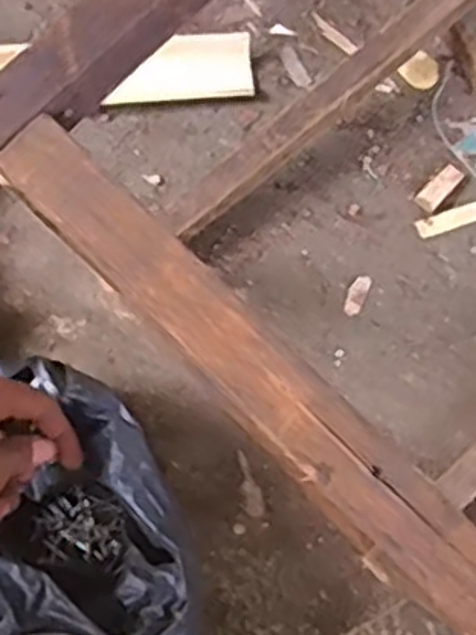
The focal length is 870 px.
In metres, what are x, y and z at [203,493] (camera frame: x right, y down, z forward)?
(-0.023, 0.121, 0.593)

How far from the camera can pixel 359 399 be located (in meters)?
0.61

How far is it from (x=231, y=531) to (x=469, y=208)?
296 millimetres

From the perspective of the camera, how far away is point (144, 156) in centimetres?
66.2

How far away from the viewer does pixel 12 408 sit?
1.579 ft

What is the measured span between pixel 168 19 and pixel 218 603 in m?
0.38

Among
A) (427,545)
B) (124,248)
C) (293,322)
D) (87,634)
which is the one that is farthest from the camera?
(293,322)

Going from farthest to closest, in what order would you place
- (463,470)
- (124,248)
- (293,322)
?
1. (293,322)
2. (463,470)
3. (124,248)

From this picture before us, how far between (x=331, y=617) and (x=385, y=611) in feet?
0.12

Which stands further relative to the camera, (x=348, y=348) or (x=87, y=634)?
(x=348, y=348)

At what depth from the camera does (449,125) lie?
671mm

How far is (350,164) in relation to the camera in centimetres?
65.9

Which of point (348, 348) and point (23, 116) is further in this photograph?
point (348, 348)

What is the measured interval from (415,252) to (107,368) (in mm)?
240

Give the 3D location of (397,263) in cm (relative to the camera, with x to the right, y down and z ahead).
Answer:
(11.7, -4.0, 63.8)

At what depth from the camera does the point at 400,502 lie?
29.2 centimetres

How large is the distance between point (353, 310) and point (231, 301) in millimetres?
325

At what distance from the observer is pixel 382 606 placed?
0.57m

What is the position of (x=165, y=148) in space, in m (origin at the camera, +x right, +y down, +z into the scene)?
(-0.055, -0.128, 0.664)

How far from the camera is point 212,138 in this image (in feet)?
2.18

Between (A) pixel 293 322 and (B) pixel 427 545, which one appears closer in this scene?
(B) pixel 427 545

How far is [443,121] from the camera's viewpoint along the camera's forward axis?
0.67m

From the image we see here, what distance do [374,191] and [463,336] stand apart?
12.7cm
